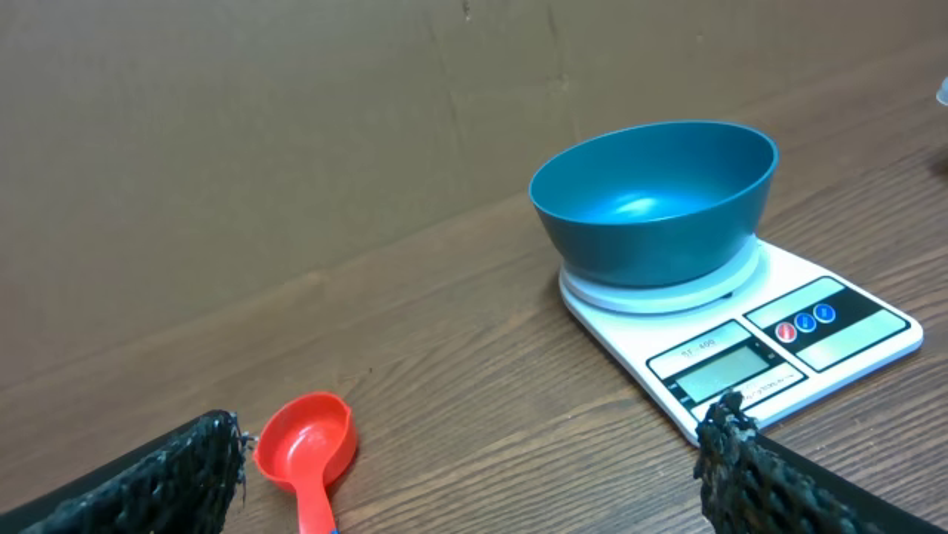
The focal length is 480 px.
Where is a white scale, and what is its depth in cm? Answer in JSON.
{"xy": [768, 331], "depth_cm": 29.2}
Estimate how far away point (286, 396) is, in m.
0.404
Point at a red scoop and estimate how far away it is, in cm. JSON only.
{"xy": [304, 453], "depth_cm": 32.7}
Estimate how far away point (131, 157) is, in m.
0.506
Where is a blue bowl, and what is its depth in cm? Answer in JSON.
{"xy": [649, 198], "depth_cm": 41.9}
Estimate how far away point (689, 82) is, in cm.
64.4
